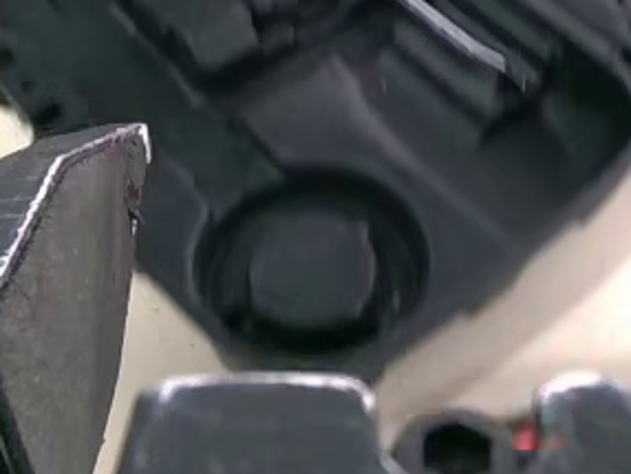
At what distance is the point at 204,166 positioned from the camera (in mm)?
242

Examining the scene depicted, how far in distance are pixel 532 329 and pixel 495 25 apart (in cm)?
9.3

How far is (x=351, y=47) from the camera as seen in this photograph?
26.6 cm

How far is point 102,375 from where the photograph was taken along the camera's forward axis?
0.286ft

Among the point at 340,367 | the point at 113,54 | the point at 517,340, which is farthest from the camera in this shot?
the point at 113,54

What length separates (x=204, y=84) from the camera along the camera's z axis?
0.26 metres

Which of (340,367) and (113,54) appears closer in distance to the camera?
(340,367)

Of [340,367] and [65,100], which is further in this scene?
[65,100]

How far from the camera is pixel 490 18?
10.37 inches

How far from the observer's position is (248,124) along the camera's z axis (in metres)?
0.24

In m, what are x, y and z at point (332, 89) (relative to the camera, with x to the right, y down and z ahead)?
(0.005, -0.042, 0.245)

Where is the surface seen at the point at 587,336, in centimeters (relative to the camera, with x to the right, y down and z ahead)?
(7.2, 2.6, 23.4)

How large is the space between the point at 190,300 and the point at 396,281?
0.05 m

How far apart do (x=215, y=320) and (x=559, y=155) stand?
10.8 centimetres

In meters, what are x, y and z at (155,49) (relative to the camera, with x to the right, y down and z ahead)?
(-0.049, -0.059, 0.273)

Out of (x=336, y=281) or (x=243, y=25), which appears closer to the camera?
(x=336, y=281)

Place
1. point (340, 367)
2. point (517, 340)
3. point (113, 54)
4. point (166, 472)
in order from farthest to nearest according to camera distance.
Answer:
point (113, 54)
point (517, 340)
point (340, 367)
point (166, 472)

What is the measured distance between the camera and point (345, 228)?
0.745 ft

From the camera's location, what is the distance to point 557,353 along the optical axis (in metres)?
0.23

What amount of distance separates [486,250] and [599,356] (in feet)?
0.15

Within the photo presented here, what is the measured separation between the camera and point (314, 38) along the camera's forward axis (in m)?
0.27

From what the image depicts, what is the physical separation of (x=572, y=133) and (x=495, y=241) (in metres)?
0.05

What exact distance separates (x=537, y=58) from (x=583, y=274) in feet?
0.21
